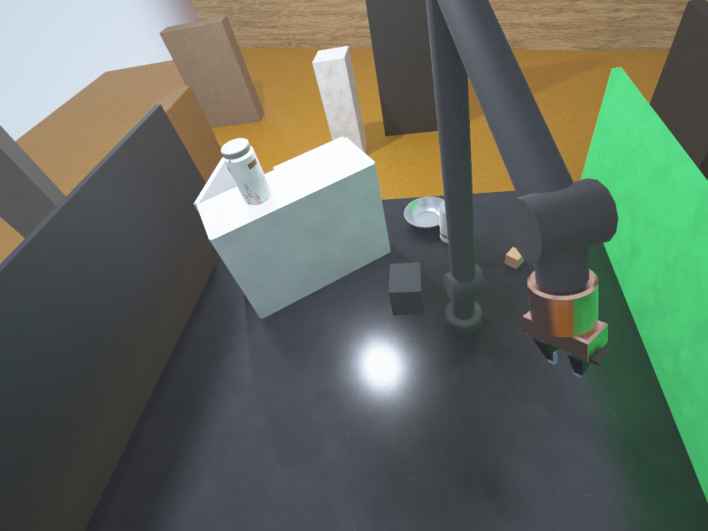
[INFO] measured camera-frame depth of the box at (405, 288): 0.93 m
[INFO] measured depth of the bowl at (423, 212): 1.24 m
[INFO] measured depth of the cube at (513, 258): 1.01 m
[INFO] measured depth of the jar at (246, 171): 0.84 m
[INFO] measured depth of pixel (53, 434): 0.83 m
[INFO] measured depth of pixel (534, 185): 0.38 m
